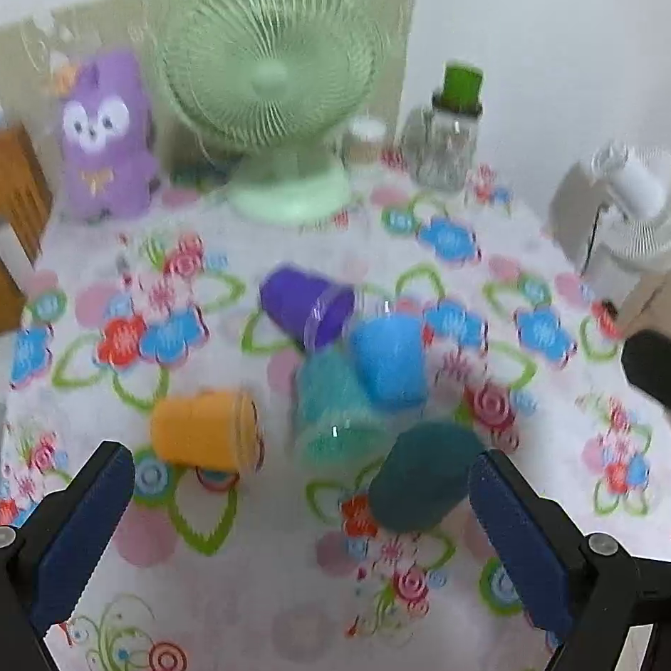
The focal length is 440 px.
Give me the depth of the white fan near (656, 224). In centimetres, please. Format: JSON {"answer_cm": 63.4}
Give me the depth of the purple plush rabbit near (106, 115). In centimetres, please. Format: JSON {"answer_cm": 46.5}
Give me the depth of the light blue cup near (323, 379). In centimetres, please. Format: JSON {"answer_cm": 34.9}
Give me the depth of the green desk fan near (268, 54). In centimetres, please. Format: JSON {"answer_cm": 33.6}
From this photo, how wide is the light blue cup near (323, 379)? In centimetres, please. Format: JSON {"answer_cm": 6.3}
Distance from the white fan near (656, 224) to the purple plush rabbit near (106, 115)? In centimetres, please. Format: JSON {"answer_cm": 96.4}
